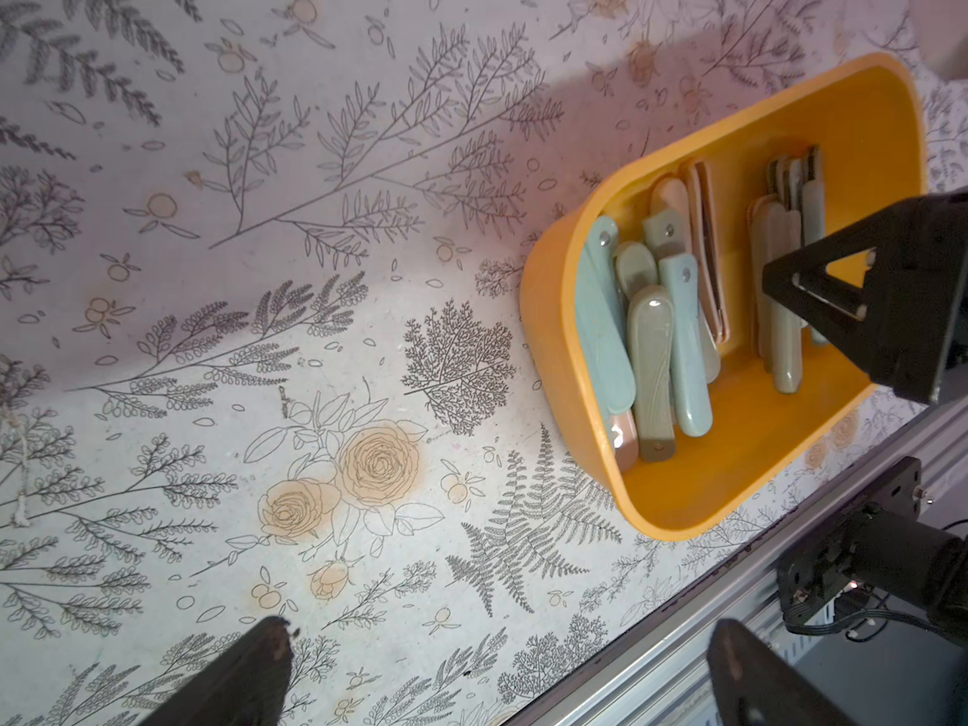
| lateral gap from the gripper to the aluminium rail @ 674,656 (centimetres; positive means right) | +12.6 |
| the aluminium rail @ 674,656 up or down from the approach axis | down |
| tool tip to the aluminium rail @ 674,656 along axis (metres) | 0.140 |
